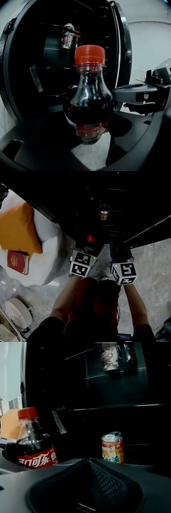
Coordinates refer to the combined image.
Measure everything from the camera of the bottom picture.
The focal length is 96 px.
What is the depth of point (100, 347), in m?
0.352
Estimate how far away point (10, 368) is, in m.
1.582
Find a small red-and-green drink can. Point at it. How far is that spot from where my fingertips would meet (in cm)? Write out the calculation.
Where the fingertips would meet: pixel (86, 459), depth: about 10.7 cm
Small red-and-green drink can: pixel (111, 448), depth: about 24.9 cm
Forward = object depth - fingertip depth = 24.9 - 10.7 = 14.2 cm
Right of the fingertips: about 5.9 cm
Down from the fingertips: about 3.9 cm
Distance = sqrt(forward^2 + right^2 + down^2) = sqrt(14.2^2 + 5.9^2 + 3.9^2) = 15.9 cm
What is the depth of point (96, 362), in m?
0.430
